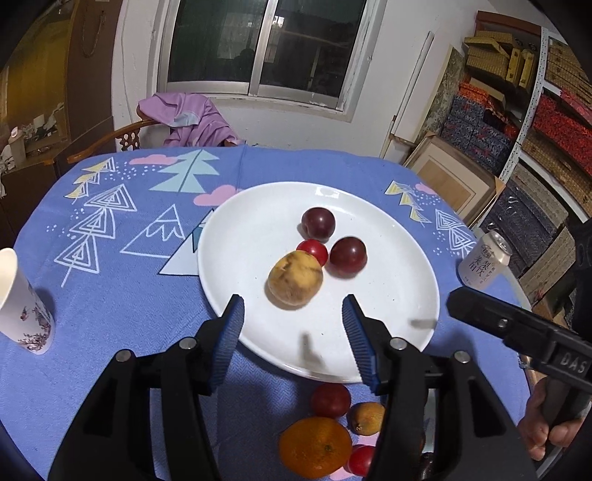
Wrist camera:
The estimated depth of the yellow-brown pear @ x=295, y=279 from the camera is 18.2 cm.
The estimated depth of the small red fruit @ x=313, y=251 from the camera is 21.5 cm.
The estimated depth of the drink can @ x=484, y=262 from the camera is 24.4 cm.
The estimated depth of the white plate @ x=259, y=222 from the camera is 26.5 cm.
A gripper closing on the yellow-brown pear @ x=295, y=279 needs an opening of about 4.1 cm.
